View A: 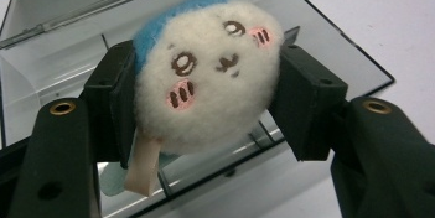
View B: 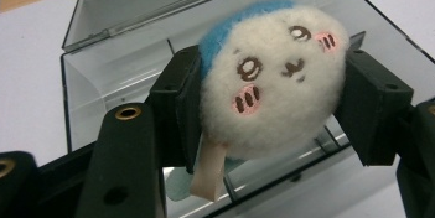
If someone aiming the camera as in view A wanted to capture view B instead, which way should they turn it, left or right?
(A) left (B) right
(A) left
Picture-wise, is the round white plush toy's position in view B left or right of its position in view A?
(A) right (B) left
(A) right
